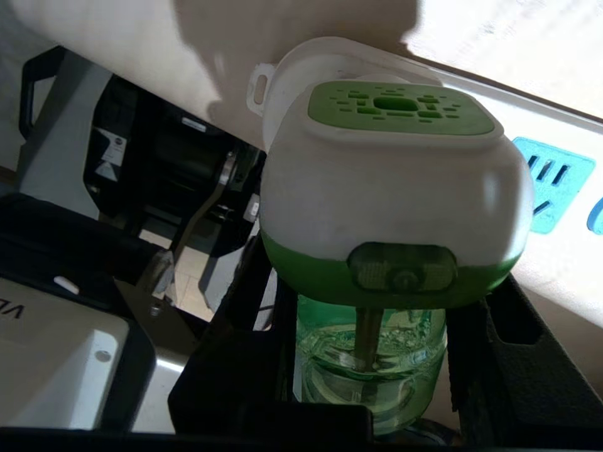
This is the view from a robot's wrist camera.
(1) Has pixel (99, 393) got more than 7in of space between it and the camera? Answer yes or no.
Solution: yes
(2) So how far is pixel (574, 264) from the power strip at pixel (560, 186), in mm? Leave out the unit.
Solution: 54
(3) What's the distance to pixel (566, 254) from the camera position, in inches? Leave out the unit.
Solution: 7.6
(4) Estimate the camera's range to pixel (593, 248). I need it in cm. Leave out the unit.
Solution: 18.9
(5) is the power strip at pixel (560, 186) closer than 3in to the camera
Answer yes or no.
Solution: no
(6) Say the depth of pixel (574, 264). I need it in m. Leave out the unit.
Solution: 0.197
